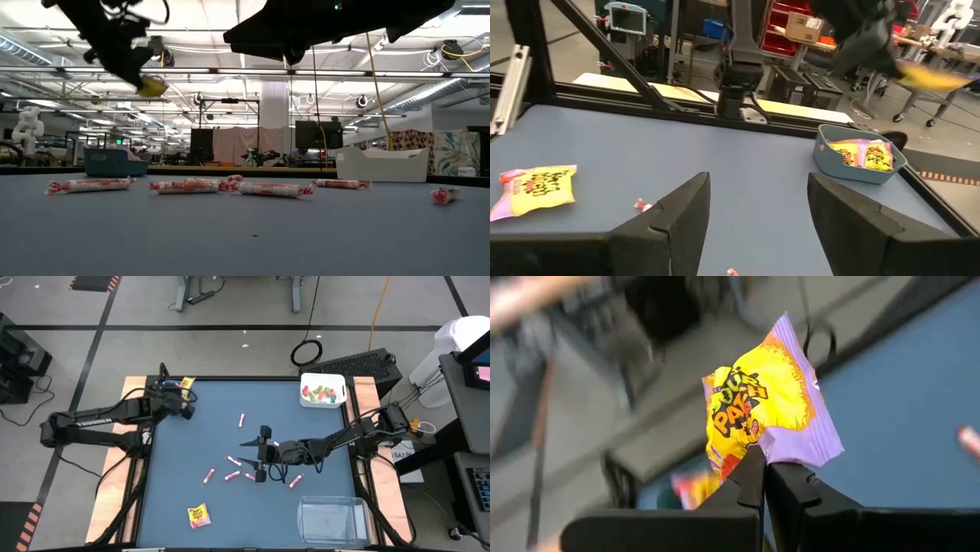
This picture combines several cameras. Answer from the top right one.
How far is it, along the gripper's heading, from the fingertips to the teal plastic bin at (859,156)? Approx. 30.9 centimetres
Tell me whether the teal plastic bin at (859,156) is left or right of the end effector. Right
